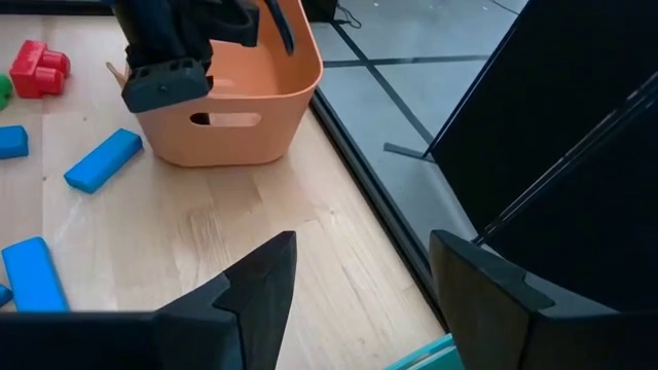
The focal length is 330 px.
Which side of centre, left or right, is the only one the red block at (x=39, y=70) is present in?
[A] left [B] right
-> A
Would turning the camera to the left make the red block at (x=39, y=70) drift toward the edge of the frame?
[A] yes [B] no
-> B
